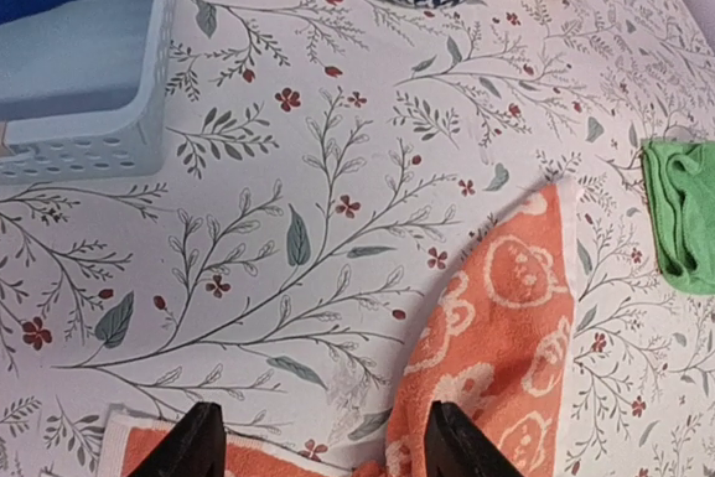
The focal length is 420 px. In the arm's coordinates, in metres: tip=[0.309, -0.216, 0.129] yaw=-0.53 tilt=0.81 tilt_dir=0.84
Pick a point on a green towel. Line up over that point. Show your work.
Green towel: at (684, 172)
Where the gripper would land: (278, 385)
Gap right in the image: about 0.366 m
Gap up in the image: about 0.151 m
Image right, in the arm's axes = (cos(yaw), sin(yaw)) = (cos(-0.53), sin(-0.53)) = (0.863, -0.506)
Image up, in the arm's axes = (-sin(yaw), cos(yaw)) = (0.506, 0.863)
Move = gap right * image right + gap up * image up = 0.366 * (0.863, -0.506) + 0.151 * (0.506, 0.863) = (0.392, -0.055) m
Target = tip + move = (0.309, -0.216) + (0.392, -0.055) = (0.701, -0.271) m
Distance to move = sqrt(0.392^2 + (-0.055)^2) = 0.396 m
Lined up already (within 0.02 m)? 0.396 >= 0.02, so no
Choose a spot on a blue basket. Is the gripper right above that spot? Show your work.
Blue basket: at (48, 97)
Where the gripper would land: (278, 385)
Gap right in the image: about -0.161 m
Gap up in the image: about 0.163 m
Image right, in the arm's axes = (cos(yaw), sin(yaw)) = (cos(-0.53), sin(-0.53)) = (0.863, -0.506)
Image up, in the arm's axes = (-sin(yaw), cos(yaw)) = (0.506, 0.863)
Move = gap right * image right + gap up * image up = -0.161 * (0.863, -0.506) + 0.163 * (0.506, 0.863) = (-0.056, 0.222) m
Target = tip + move = (0.309, -0.216) + (-0.056, 0.222) = (0.253, 0.006) m
Distance to move = sqrt((-0.056)^2 + 0.222^2) = 0.229 m
Lined up (within 0.02 m)? 0.229 >= 0.02, so no
